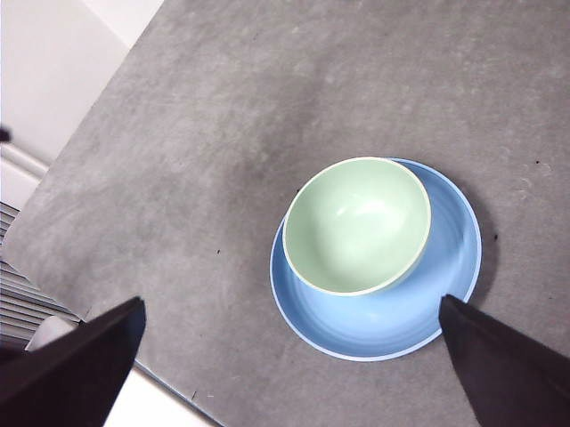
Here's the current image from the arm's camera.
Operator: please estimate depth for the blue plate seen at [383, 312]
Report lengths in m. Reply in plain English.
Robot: Maybe 0.362 meters.
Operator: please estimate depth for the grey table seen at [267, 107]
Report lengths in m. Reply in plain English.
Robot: Maybe 0.566 meters.
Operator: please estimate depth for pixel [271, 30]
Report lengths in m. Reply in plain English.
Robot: Maybe 0.647 meters.
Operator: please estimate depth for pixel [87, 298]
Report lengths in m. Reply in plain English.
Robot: Maybe 0.552 meters.
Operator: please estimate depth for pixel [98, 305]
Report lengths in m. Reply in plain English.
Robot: Maybe 0.537 meters.
